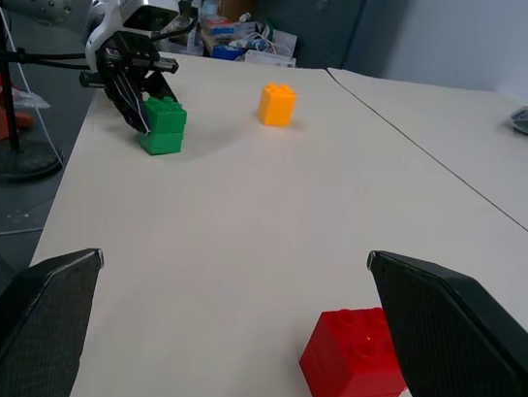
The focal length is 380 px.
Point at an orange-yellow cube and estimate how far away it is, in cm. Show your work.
Pixel: (277, 104)
Edges: (273, 125), (281, 84)
Apparent size = √((281 − 273)² + (125 − 84)²) = 42 px
Physical size ≈ 4.7 cm
Depth = focal length × physical size / apparent size = 380 × 4.7 / 42 = 42.5 cm
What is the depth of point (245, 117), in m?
0.46
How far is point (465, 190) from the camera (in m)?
0.38
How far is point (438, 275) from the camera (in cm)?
7.5
